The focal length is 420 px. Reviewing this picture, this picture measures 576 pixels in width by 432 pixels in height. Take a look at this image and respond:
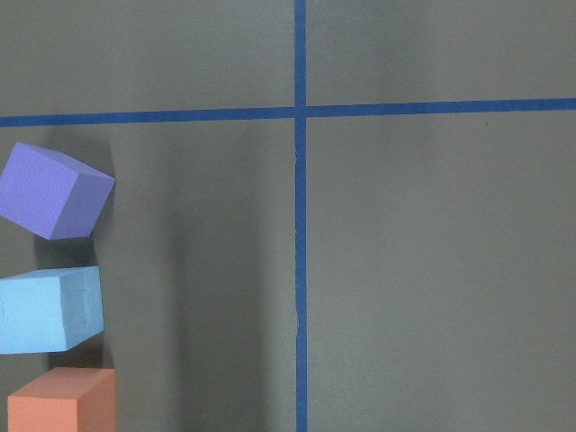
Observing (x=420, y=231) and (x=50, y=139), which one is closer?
(x=420, y=231)

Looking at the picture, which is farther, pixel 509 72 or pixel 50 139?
pixel 50 139

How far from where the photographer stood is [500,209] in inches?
14.45

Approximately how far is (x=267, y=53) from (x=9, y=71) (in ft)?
0.827

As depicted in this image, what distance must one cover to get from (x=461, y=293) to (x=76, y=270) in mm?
343

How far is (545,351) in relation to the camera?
36.6 centimetres

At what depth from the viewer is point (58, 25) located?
395 mm

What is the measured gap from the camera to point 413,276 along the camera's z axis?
0.374 metres

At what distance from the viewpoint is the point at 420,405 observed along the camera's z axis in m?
0.375

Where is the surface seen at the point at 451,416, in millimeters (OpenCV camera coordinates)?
(147, 182, 373)

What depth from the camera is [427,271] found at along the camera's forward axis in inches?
14.68

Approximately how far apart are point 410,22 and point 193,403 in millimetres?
404

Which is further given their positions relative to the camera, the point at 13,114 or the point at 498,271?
the point at 13,114

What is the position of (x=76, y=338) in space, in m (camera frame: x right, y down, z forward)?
(-0.180, 0.106, 0.353)

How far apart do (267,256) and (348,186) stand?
0.323 feet

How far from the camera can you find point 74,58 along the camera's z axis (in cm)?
39.5

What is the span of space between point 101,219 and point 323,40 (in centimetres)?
26.6

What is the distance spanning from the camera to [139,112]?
1.282 feet

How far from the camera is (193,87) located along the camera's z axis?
1.268ft

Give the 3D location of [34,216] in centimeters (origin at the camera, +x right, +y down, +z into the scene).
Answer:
(-20.6, 0.2, 33.7)

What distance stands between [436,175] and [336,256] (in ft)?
0.381
